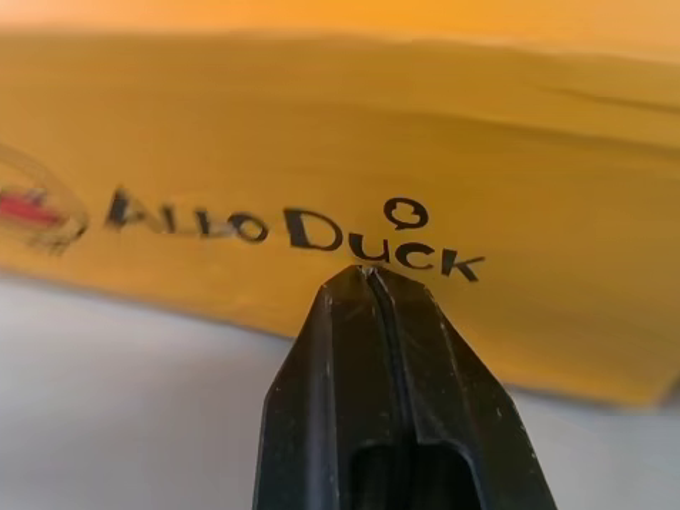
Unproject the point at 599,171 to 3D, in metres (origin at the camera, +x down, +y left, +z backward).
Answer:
(-0.010, -0.030, -0.066)

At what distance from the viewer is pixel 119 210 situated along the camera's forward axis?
0.10 metres

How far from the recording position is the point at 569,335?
0.09 m

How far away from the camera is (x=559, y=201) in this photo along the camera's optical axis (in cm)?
7.0

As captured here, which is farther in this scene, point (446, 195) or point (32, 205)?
point (32, 205)

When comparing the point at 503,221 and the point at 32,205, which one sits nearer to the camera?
the point at 503,221

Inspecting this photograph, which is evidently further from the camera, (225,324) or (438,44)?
(225,324)

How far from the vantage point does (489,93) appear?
0.06 meters

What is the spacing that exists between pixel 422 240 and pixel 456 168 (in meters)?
0.02

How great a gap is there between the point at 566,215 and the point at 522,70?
0.066ft

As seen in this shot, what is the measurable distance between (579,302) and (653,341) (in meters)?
0.01

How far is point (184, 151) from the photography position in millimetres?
83

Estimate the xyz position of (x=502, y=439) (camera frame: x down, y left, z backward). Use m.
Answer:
(0.020, -0.018, -0.061)

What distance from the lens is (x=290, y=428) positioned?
0.07 m

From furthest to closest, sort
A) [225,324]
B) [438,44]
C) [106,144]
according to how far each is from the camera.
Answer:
[225,324]
[106,144]
[438,44]

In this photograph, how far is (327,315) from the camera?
77mm

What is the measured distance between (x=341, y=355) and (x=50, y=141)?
6.0 cm

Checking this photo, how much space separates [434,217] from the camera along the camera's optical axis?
0.261 feet

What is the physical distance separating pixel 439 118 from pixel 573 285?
3.3 centimetres

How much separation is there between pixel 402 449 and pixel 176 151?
0.05 m

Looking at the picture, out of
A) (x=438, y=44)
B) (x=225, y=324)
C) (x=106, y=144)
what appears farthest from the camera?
(x=225, y=324)

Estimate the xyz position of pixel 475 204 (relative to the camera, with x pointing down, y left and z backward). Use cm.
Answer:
(-0.7, -1.8, -7.5)

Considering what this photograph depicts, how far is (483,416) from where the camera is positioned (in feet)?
0.21
